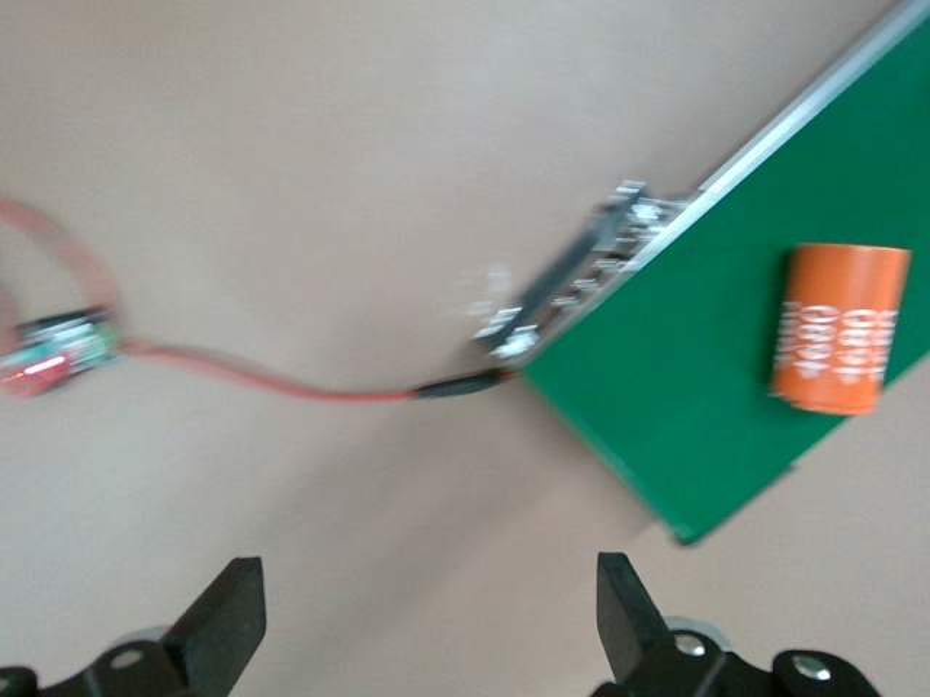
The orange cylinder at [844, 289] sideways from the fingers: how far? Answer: 19 cm right
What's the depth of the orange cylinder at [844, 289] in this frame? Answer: about 27 cm
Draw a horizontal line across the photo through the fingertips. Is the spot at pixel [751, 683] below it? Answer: yes
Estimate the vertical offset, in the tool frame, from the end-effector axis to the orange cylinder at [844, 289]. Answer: 8 cm up
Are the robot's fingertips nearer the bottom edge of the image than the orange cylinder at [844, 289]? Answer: yes
